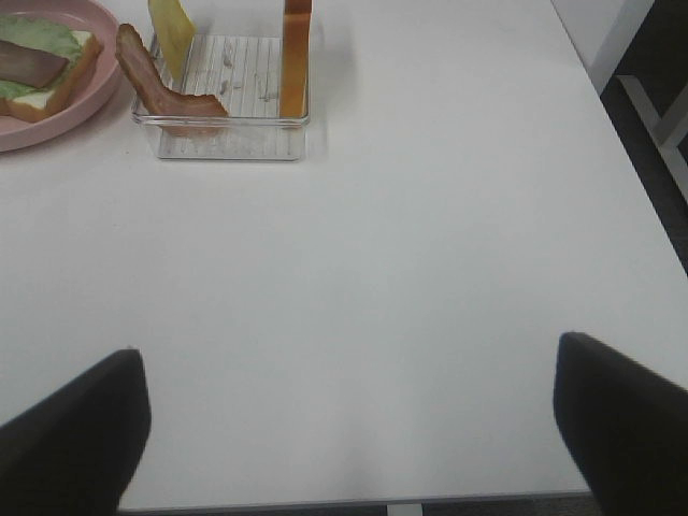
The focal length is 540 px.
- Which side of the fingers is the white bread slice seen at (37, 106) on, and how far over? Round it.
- left 24 centimeters
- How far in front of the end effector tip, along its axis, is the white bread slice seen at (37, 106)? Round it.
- 35 centimeters
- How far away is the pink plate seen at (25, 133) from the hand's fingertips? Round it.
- 40 centimeters
